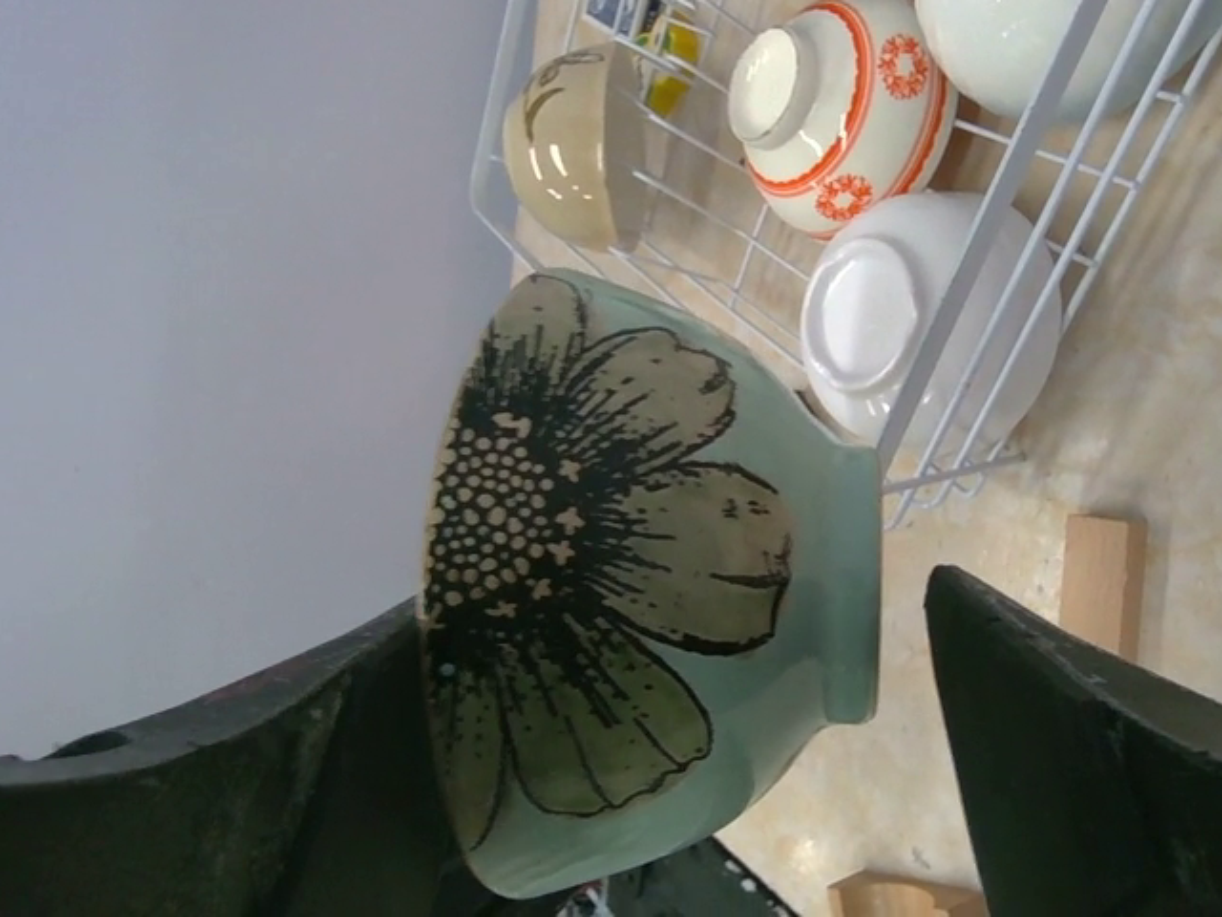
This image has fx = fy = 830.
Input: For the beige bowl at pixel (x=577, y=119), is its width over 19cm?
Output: no
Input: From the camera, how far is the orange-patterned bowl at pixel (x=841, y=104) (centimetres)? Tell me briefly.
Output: 33.5cm.
